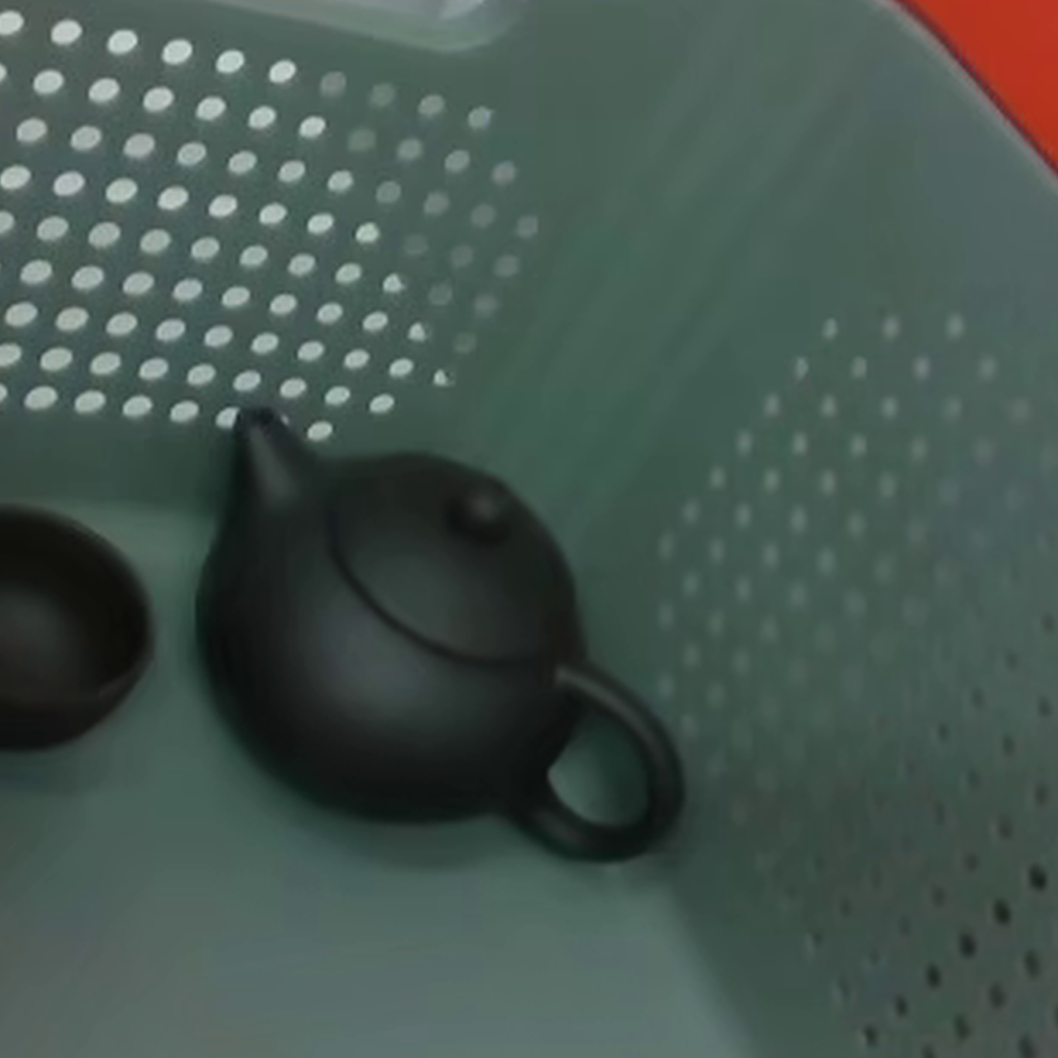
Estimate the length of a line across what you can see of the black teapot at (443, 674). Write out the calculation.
True size ≈ 6.9 cm
Endpoints: (412, 822), (486, 477)
Apparent size = √((486 − 412)² + (822 − 477)²) = 353 px
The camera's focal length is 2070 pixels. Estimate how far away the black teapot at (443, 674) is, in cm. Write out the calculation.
Depth = focal length × true size ÷ apparent size = 2070 × 6.9 ÷ 353 = 40.5 cm
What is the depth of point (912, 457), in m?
0.375
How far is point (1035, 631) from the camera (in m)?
0.351
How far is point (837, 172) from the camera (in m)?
0.385
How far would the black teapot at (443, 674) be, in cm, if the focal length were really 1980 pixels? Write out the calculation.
Depth = focal length × true size ÷ apparent size = 1980 × 6.9 ÷ 353 = 38.7 cm
